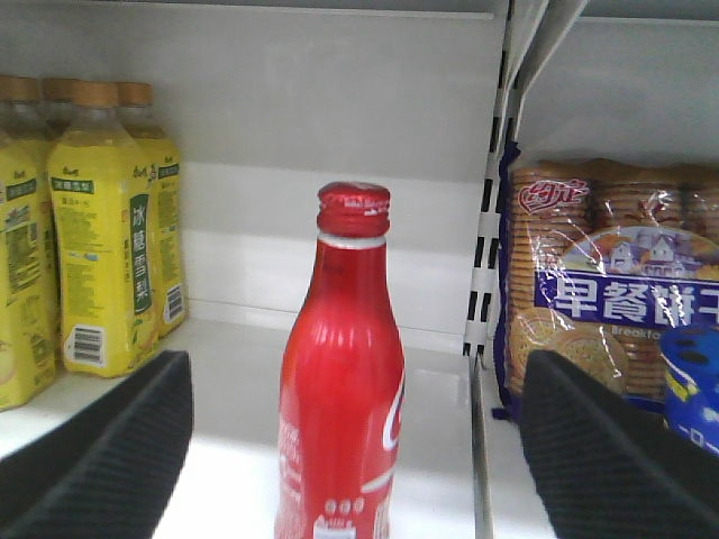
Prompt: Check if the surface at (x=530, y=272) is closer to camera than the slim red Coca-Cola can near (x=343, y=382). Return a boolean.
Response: False

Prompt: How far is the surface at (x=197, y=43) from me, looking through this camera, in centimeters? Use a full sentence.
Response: Along the camera's viewing axis, the surface at (x=197, y=43) is 48.6 cm out.

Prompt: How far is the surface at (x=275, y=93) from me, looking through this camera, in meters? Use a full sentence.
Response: Along the camera's viewing axis, the surface at (x=275, y=93) is 0.485 m out.

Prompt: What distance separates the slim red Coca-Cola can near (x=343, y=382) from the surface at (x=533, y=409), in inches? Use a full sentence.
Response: A straight line from the slim red Coca-Cola can near (x=343, y=382) to the surface at (x=533, y=409) would be 4.5 in long.

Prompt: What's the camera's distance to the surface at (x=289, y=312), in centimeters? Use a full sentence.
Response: From the viewpoint of this photo, the surface at (x=289, y=312) is 53.5 cm away.

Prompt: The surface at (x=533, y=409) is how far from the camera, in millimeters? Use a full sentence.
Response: The surface at (x=533, y=409) lies at roughly 113 mm from the camera.

